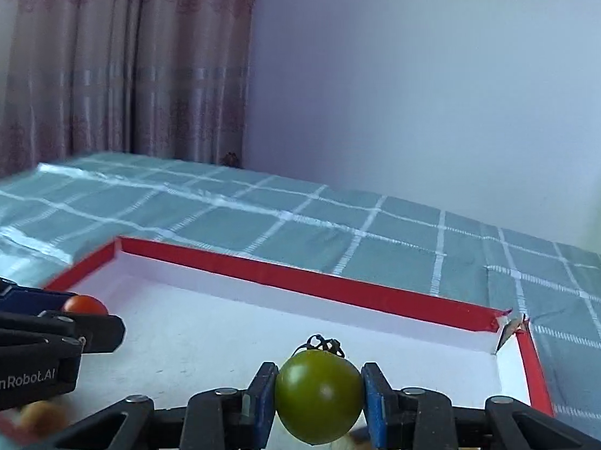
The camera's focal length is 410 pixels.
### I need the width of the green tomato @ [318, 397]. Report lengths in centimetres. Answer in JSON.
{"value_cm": 3.0}

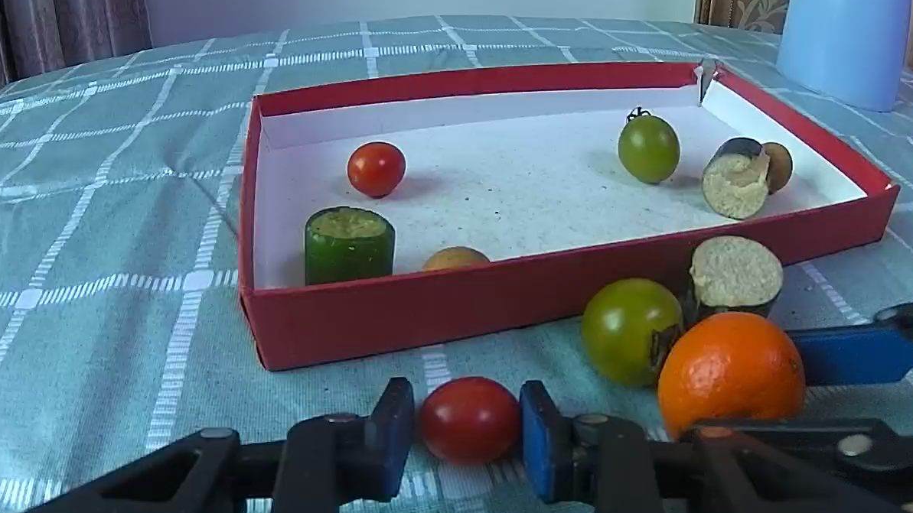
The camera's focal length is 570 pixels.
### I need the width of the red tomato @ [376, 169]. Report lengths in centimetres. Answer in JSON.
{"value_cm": 2.7}

